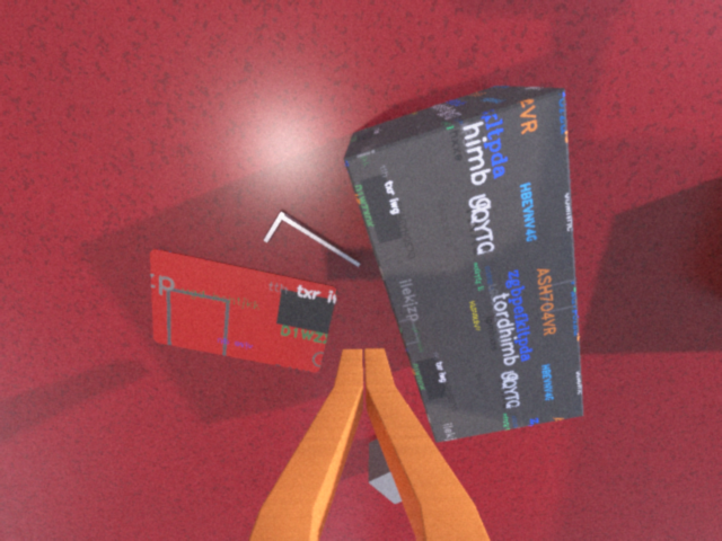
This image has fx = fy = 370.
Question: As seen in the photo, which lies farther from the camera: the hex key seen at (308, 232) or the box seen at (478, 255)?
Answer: the hex key

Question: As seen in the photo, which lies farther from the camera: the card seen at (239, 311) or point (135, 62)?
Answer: the card seen at (239, 311)

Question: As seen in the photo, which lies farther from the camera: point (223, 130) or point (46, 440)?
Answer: point (46, 440)

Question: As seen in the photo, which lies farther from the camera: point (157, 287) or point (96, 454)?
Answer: point (96, 454)

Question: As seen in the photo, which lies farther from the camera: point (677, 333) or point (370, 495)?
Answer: point (370, 495)

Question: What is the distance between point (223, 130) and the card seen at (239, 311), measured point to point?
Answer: 8.3 cm

